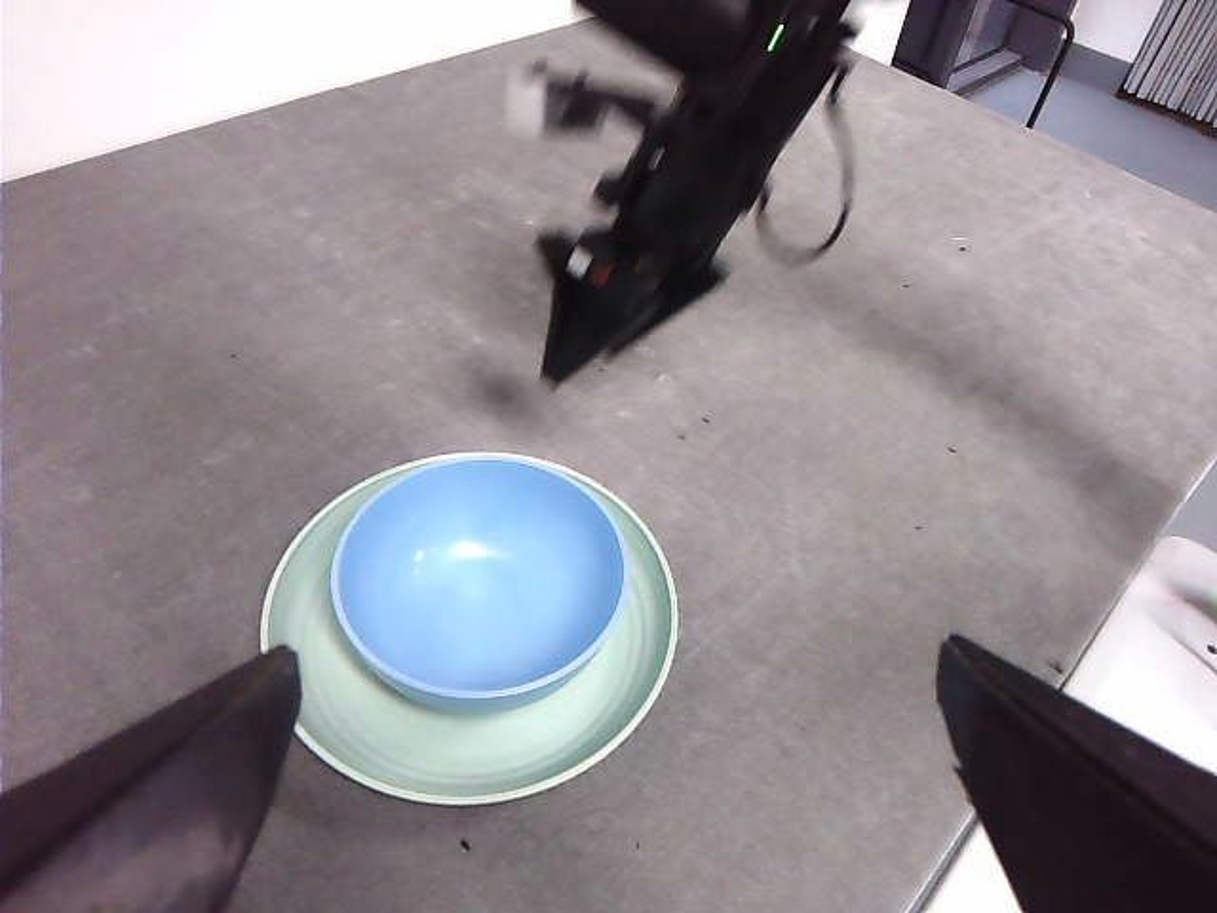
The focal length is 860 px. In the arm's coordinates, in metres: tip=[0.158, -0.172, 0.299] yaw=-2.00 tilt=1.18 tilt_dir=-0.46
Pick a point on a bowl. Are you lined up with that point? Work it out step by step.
Bowl: pixel (476, 571)
Where the gripper would land if lowered vertically: below the image
Offset right in the image ≈ -0.060 m
Offset up in the image ≈ 0.225 m
Image right, in the arm's axes = (cos(yaw), sin(yaw)) = (cos(-2.00), sin(-2.00)) = (-0.416, -0.909)
Image up, in the arm's axes = (-sin(yaw), cos(yaw)) = (0.909, -0.416)
Move = offset right · image right + offset up · image up = -0.060 · (-0.416, -0.909) + 0.225 · (0.909, -0.416) = (0.229, -0.039) m
Goal = tip + move = (0.158, -0.172) + (0.229, -0.039) = (0.387, -0.211) m
Distance to move = √(0.229² + (-0.039)²) = 0.232 m
Lined up (within 0.02 m)? 0.232 ≥ 0.02, so no
